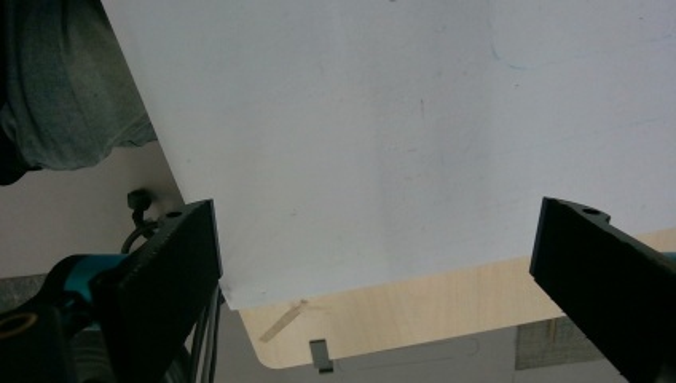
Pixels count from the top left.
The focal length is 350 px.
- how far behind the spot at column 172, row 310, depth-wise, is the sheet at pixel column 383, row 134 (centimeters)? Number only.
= 24.3
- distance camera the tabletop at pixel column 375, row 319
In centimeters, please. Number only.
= 43.4
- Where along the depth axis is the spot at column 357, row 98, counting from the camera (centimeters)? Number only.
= 30.4
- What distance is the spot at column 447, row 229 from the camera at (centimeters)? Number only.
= 36.3
